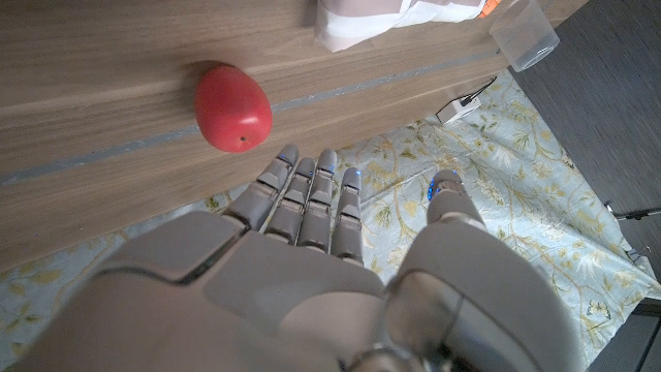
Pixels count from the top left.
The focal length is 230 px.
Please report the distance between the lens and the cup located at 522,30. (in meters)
The camera is 0.418 metres from the cup located at 522,30.
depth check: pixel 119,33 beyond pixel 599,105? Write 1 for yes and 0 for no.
0
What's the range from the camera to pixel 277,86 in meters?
That's 0.301 metres.
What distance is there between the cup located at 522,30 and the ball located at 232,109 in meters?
I get 0.522 metres.
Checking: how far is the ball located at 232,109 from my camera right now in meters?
Around 0.216 metres.
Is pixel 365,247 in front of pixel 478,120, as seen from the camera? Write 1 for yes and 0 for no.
1
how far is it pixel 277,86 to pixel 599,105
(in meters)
Looks like 1.956 metres.
